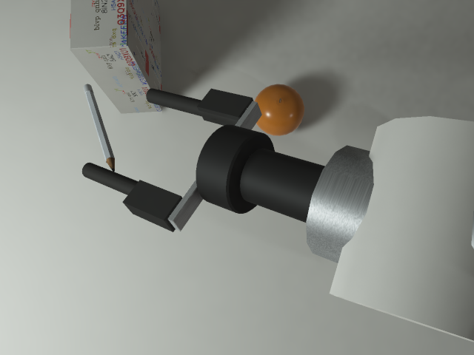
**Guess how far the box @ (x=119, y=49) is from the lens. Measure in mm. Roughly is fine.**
506

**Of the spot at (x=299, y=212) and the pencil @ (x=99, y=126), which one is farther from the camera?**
pencil @ (x=99, y=126)

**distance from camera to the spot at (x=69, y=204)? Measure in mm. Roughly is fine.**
680

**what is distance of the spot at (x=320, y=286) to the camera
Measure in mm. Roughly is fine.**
651

